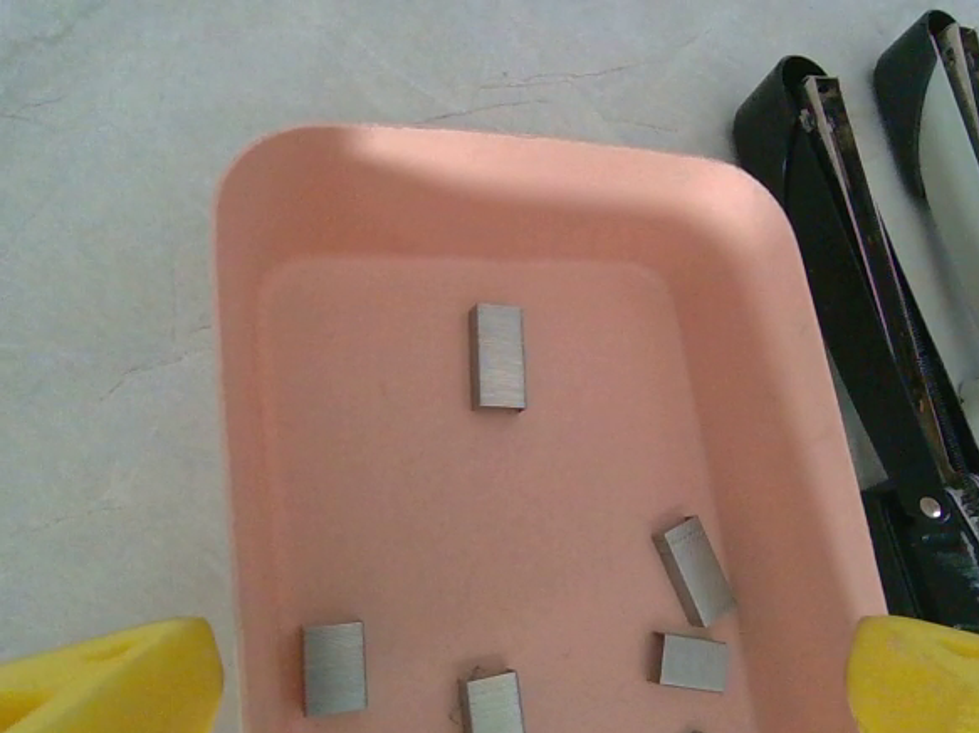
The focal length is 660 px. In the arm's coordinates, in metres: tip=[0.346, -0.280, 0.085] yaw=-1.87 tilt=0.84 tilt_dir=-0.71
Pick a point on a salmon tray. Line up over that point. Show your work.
Salmon tray: at (506, 168)
Where the gripper would land: (418, 635)
Gap right in the picture ≈ 0.005 m
Gap up in the picture ≈ 0.097 m
Picture right, in the arm's axes = (cos(yaw), sin(yaw)) = (cos(-1.87), sin(-1.87)) = (-0.295, -0.956)
Picture up, in the arm's axes = (-sin(yaw), cos(yaw)) = (0.956, -0.295)
Move = gap right * picture right + gap up * picture up = 0.005 * (-0.295, -0.956) + 0.097 * (0.956, -0.295) = (0.091, -0.033) m
Target = tip + move = (0.346, -0.280) + (0.091, -0.033) = (0.437, -0.313) m
Length of the move = sqrt(0.091^2 + (-0.033)^2) = 0.097 m
Already lined up (within 0.02 m)? 0.097 >= 0.02, so no
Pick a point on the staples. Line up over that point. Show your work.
Staples: at (499, 356)
Where the gripper would land: (418, 635)
Gap right in the picture ≈ 0.016 m
Gap up in the picture ≈ 0.066 m
Picture right, in the arm's axes = (cos(yaw), sin(yaw)) = (cos(-1.87), sin(-1.87)) = (-0.295, -0.956)
Picture up, in the arm's axes = (-sin(yaw), cos(yaw)) = (0.956, -0.295)
Move = gap right * picture right + gap up * picture up = 0.016 * (-0.295, -0.956) + 0.066 * (0.956, -0.295) = (0.058, -0.035) m
Target = tip + move = (0.346, -0.280) + (0.058, -0.035) = (0.404, -0.315) m
Length of the move = sqrt(0.058^2 + (-0.035)^2) = 0.068 m
Already lined up (within 0.02 m)? 0.068 >= 0.02, so no
